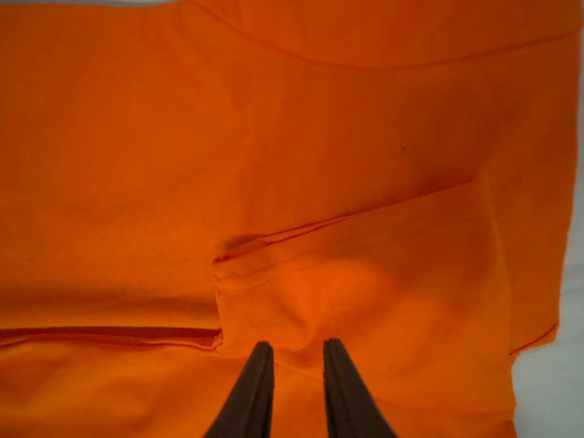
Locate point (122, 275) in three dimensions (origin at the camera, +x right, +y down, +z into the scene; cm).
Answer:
(-10.0, 3.1, 14.7)

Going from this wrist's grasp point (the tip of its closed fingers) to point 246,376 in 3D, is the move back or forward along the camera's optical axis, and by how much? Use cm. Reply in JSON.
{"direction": "back", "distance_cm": 2.1}

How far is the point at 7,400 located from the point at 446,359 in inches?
10.89

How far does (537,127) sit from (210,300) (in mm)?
193

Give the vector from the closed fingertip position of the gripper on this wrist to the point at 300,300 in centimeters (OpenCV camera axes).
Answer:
(0.3, -0.6, 4.4)

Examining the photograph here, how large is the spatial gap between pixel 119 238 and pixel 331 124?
0.437 feet

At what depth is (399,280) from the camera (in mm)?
131

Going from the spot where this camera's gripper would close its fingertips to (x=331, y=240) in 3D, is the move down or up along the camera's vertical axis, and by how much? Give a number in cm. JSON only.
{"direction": "up", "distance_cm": 3.8}

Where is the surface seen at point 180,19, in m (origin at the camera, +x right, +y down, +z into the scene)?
(-0.054, -0.091, 0.120)

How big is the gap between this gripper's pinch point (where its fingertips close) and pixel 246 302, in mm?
52

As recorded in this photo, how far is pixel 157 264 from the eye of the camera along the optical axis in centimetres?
14.5

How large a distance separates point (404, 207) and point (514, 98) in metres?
0.070

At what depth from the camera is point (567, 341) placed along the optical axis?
0.150 m

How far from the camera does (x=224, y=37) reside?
120mm

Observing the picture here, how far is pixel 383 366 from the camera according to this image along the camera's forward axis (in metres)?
0.134

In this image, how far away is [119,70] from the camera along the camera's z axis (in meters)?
0.126

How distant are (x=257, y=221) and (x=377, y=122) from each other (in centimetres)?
8.0

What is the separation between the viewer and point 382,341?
13.4 centimetres

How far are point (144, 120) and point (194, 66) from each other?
3.7cm

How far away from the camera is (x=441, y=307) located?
5.01 inches

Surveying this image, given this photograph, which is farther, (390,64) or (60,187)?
(60,187)

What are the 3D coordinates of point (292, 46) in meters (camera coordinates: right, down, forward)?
(0.001, -0.079, 0.119)

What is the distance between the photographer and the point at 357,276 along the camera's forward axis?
13.3 cm
